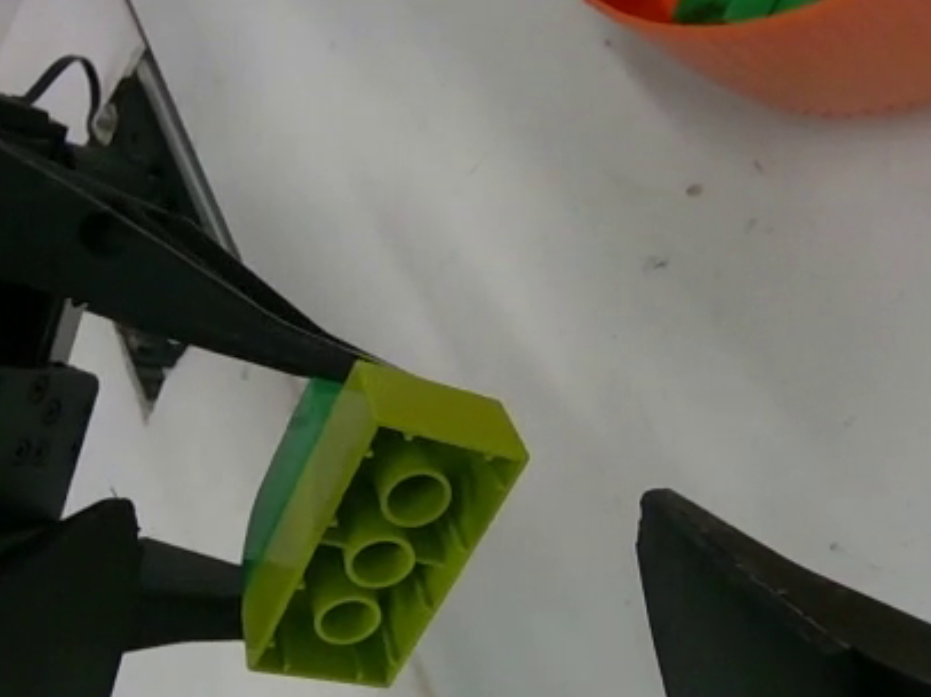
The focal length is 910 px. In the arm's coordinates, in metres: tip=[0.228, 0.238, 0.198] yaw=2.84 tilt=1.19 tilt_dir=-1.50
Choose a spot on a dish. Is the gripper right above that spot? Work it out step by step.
Dish: pixel (920, 12)
Going straight down, the gripper lands at: (493, 517)
Offset right in the picture ≈ 0.068 m
Offset up in the picture ≈ 0.103 m
Picture right, in the arm's axes = (cos(yaw), sin(yaw)) = (cos(2.84), sin(2.84)) = (-0.955, 0.297)
Picture up, in the arm's axes = (-sin(yaw), cos(yaw)) = (-0.297, -0.955)
Move = offset right × picture right + offset up × picture up = 0.068 × (-0.955, 0.297) + 0.103 × (-0.297, -0.955) = (-0.096, -0.078) m
New position = tip + move = (0.228, 0.238) + (-0.096, -0.078) = (0.132, 0.160) m
Distance to move = √((-0.096)² + (-0.078)²) = 0.124 m
Lined up (within 0.02 m)? 0.124 ≥ 0.02, so no
